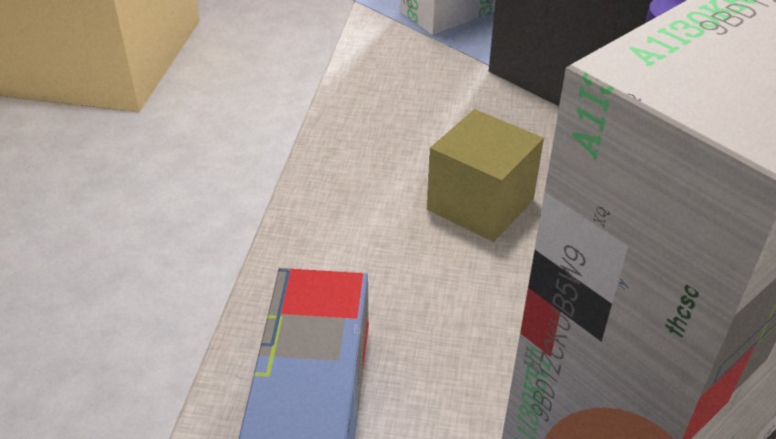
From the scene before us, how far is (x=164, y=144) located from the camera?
1857mm

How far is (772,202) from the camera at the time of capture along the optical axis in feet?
0.56

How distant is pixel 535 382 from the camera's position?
26.8 centimetres

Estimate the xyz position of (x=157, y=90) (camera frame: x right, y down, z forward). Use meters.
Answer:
(-0.535, -0.301, 2.009)

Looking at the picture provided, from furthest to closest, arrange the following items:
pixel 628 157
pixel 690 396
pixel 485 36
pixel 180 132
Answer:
pixel 180 132 → pixel 485 36 → pixel 690 396 → pixel 628 157

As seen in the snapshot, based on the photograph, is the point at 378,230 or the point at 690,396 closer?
the point at 690,396

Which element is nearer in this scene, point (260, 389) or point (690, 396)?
point (690, 396)

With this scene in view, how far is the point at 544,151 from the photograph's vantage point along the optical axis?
1.678 feet

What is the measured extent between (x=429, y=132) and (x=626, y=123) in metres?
0.34

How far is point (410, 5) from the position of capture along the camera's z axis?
0.61 meters

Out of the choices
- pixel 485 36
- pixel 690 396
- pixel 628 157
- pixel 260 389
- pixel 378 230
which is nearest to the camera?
pixel 628 157

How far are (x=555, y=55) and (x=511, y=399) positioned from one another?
0.969 ft

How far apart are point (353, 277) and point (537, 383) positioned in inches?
5.22

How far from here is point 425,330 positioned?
41.0 centimetres

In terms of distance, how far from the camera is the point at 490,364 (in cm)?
39.6

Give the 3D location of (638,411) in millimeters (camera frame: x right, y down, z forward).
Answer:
(68, 52, 235)

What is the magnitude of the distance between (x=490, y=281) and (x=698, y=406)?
0.713 feet

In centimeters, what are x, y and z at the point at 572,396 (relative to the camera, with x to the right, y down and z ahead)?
(5.5, 5.2, 25.6)

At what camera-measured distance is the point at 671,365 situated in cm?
21.6

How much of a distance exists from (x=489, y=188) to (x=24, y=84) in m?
1.77

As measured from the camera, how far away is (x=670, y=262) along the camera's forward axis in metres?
0.20

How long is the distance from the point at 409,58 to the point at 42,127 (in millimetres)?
1529

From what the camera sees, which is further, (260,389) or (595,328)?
(260,389)
